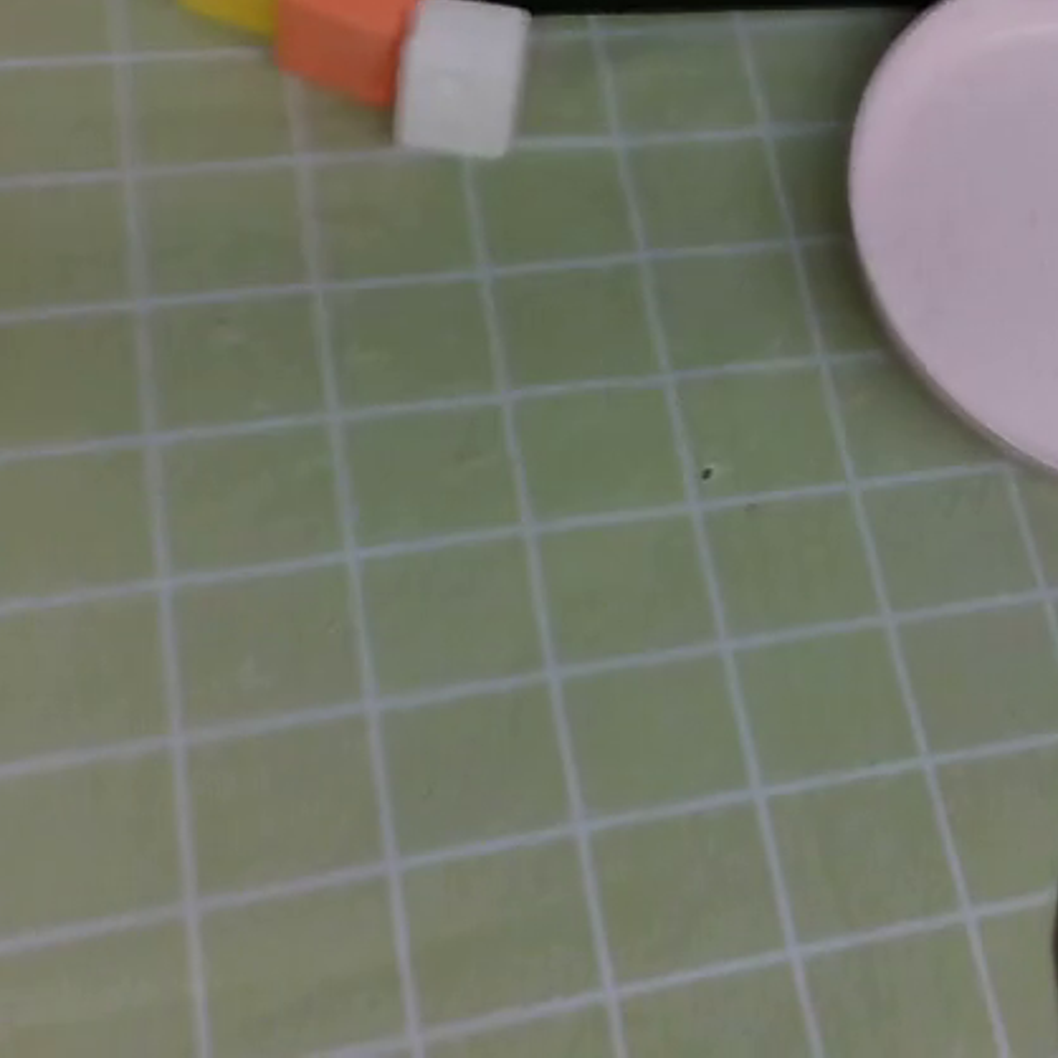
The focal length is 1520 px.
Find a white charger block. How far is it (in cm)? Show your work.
Position in the image: (464, 46)
Edges: (450, 153), (471, 0)
Apparent span = sqrt((471 - 450)^2 + (153 - 0)^2) = 154 px
True span ≈ 4.4 cm
Distance = focal length * true span / apparent span = 1520 * 4.4 / 154 = 43.4 cm
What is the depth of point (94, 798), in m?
0.376
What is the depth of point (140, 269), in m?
0.430
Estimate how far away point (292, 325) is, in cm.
43.1
